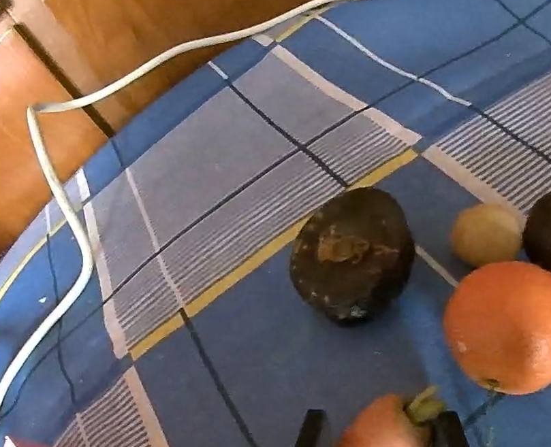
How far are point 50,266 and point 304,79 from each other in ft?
0.684

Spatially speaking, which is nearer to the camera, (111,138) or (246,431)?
(246,431)

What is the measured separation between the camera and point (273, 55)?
0.283 meters

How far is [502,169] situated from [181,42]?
28.0cm

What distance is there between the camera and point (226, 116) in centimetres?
27.0

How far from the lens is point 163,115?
0.304 meters

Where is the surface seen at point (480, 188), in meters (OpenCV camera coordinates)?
(0.084, -0.018, 0.161)

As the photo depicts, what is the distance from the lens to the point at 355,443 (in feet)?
0.350

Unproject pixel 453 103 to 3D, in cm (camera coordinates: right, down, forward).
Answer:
(8.8, -6.6, 19.8)

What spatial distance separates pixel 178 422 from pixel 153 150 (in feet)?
0.629

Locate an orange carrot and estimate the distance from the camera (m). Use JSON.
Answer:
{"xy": [380, 444], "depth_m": 0.103}

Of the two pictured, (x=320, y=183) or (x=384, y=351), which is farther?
(x=320, y=183)

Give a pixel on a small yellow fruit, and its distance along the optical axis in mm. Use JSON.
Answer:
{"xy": [485, 233], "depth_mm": 126}

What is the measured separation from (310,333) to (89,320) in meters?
0.131

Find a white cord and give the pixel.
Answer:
(52,171)

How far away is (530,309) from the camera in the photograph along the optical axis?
0.090 metres

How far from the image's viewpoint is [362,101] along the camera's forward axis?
0.226 meters

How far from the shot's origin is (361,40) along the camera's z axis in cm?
25.7

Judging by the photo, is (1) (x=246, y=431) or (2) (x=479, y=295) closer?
(2) (x=479, y=295)

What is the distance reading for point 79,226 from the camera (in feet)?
0.691
